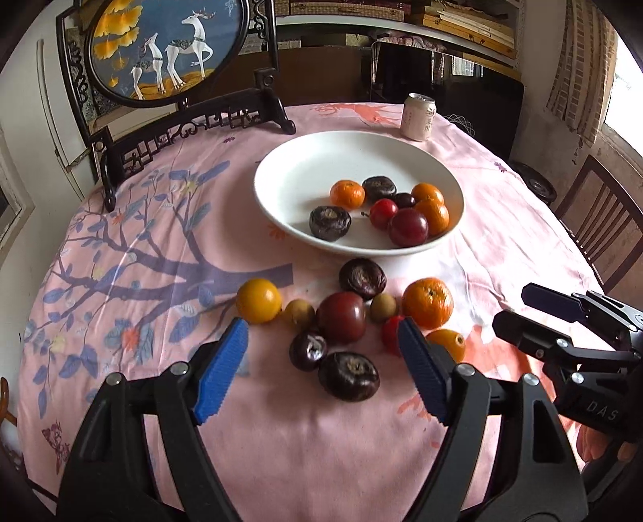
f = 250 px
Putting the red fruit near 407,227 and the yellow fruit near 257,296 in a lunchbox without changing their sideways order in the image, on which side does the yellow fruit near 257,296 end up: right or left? Left.
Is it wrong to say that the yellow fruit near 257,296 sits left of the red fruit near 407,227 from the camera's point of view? No.
